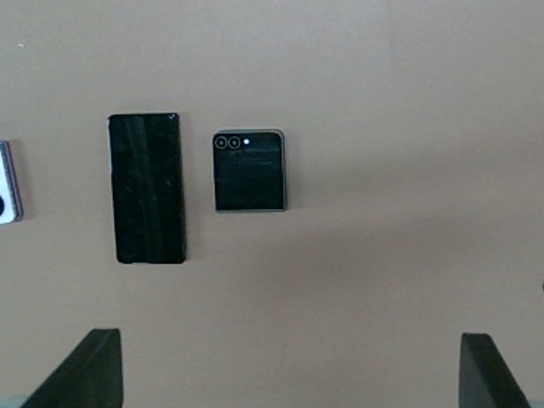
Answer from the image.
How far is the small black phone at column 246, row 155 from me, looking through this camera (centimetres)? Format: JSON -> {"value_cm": 58.7}
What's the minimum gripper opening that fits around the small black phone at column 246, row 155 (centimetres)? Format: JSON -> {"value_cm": 7.2}
